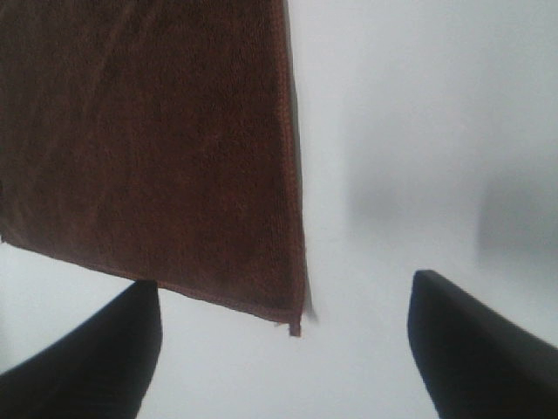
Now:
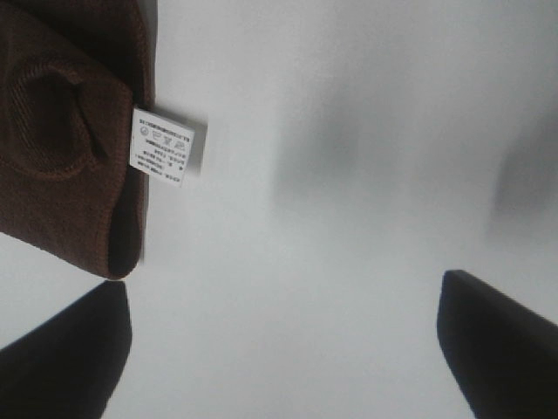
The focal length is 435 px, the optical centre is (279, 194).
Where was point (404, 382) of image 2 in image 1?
[344, 233]
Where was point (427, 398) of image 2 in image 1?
[367, 246]
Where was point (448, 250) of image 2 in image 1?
[339, 62]
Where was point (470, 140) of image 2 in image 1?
out of view
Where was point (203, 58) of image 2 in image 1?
out of view
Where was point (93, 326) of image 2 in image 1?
on the gripper
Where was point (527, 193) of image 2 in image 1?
out of view
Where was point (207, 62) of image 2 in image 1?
out of view
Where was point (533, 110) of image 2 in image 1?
out of view
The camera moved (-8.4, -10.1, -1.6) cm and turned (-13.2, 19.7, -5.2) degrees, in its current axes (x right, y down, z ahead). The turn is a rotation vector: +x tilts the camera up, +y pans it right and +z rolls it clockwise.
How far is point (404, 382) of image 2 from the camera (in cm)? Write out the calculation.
In image 1: (344, 233)
Lens distortion: small
With the camera's turn undone = (344, 233) rotated by (13.2, -19.7, 5.2) degrees = (193, 130)
Shift in y = 130 - 382 = -252 px
Pixels from centre = 130 - 194 = -64 px
Depth = (focal length * move down - pixels from centre * move ahead) / shift = (435 * (-10.1) - (-64) * (-1.6)) / (-252) = (-4393.5 - 102.4) / (-252) = -4495.9 / (-252) = 17.8 cm
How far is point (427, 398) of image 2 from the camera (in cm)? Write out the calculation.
In image 1: (367, 246)
Lens distortion: small
With the camera's turn undone = (367, 246) rotated by (13.2, -19.7, 5.2) degrees = (215, 145)
Shift in y = 145 - 398 = -253 px
Pixels from centre = 145 - 194 = -49 px
Depth = (focal length * move down - pixels from centre * move ahead) / shift = (435 * (-10.1) - (-49) * (-1.6)) / (-253) = (-4393.5 - 78.4) / (-253) = -4471.9 / (-253) = 17.7 cm
